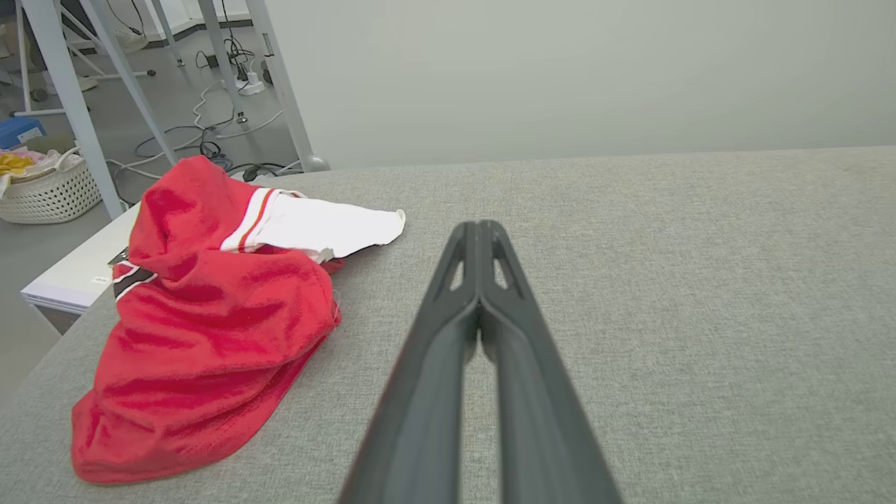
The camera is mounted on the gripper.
- The garment located at (229, 313) — real length? Answer in inches. Reply in plain English.
- I'd put the garment located at (229, 313) at 7.5 inches.
- Guess how far the garment located at (229, 313) is from the lens. Answer in inches. Reply in plain English.
- Estimated at 9.4 inches.
- What's the actual width across the garment located at (229, 313)? Answer in inches. Reply in plain English.
- Maybe 4.3 inches.
- Give me the direct distance from the garment located at (229, 313) to the laundry basket located at (51, 197). Answer in inches. Reply in plain English.
- The distance is about 47.4 inches.
